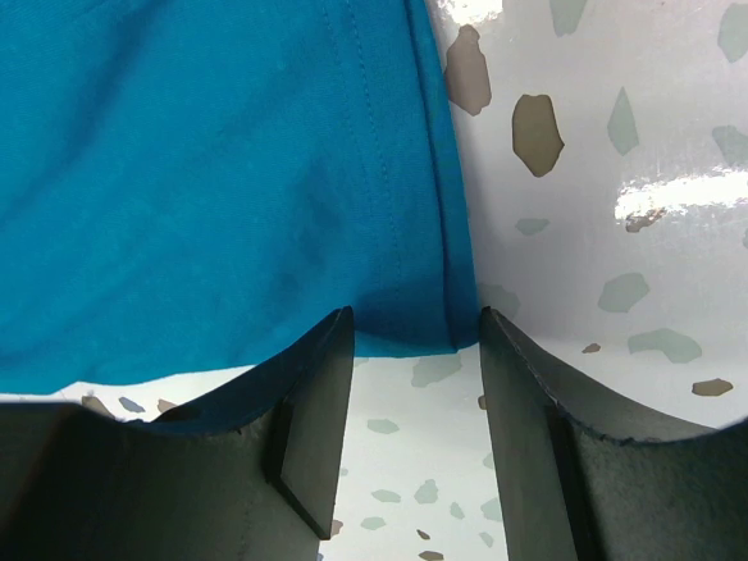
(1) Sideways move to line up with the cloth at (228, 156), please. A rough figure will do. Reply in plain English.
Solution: Seen from the wrist camera, the cloth at (228, 156) is offset from the fingertips by 0.05 m left.
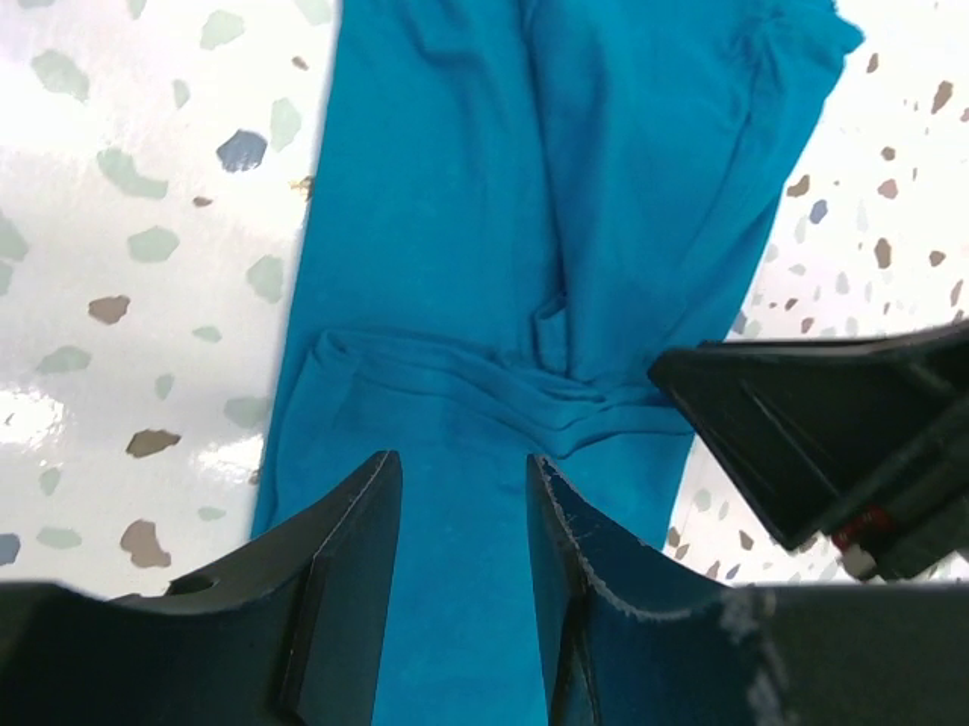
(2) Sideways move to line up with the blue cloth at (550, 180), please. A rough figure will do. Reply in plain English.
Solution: Seen from the wrist camera, the blue cloth at (550, 180) is offset from the fingertips by 0.03 m right.
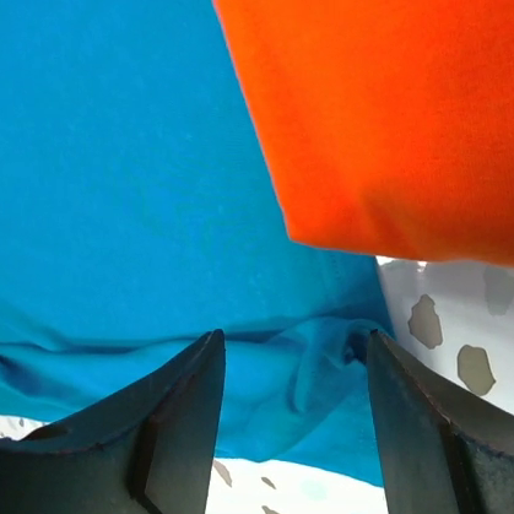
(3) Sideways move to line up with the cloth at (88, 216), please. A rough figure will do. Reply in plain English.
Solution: Seen from the wrist camera, the cloth at (88, 216) is offset from the fingertips by 0.11 m left.
